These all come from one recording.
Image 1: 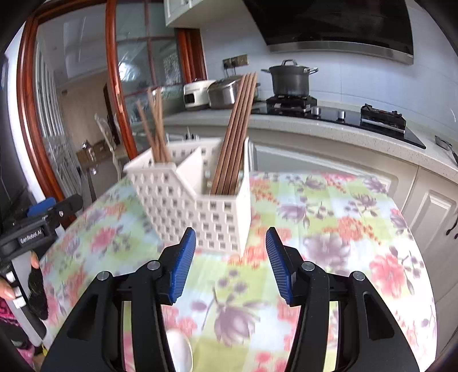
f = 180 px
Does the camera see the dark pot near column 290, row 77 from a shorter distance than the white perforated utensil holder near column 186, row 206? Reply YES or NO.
NO
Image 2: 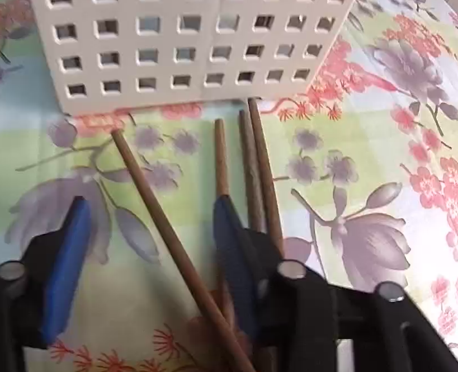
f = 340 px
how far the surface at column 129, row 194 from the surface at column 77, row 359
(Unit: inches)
3.1
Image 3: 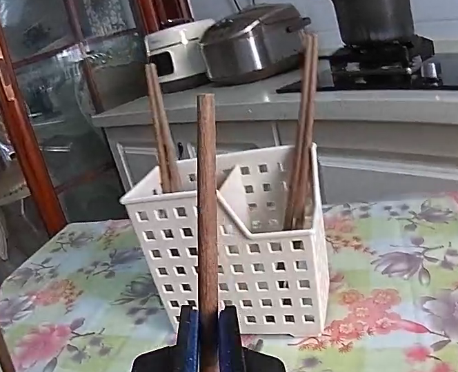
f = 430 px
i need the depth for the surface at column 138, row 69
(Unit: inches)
68.9
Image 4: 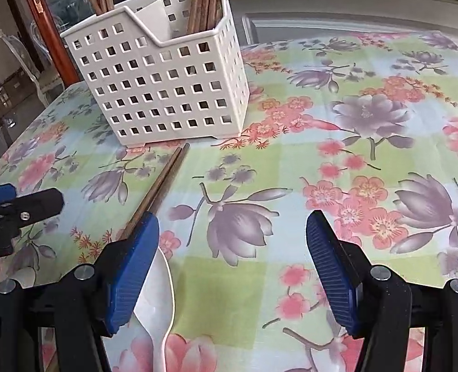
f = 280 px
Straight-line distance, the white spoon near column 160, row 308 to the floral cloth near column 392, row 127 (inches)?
9.4
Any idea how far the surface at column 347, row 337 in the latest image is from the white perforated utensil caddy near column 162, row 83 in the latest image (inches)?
9.3
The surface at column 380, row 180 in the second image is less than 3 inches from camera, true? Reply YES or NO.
NO
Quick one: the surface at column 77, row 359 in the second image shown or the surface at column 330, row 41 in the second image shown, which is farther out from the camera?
surface at column 330, row 41 in the second image shown
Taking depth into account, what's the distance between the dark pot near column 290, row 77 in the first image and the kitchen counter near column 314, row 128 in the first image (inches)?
14.0
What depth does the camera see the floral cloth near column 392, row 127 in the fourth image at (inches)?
8.9
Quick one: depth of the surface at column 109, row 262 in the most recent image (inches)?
3.4
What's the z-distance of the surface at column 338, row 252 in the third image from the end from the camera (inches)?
6.5
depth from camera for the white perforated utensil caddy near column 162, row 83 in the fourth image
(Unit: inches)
9.1
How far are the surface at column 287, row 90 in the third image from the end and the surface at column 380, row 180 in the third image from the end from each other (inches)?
3.0
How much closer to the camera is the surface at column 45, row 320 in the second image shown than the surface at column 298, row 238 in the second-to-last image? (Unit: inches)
9.4
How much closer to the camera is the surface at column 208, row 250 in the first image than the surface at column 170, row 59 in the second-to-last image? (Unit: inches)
44.1
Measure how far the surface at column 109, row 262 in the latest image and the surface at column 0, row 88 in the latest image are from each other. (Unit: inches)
243.0
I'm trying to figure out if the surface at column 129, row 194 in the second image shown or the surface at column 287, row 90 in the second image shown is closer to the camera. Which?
surface at column 129, row 194 in the second image shown
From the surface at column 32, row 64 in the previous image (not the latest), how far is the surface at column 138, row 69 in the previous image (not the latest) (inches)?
19.0
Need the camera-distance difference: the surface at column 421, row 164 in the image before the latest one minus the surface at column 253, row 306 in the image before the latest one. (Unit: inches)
14.6
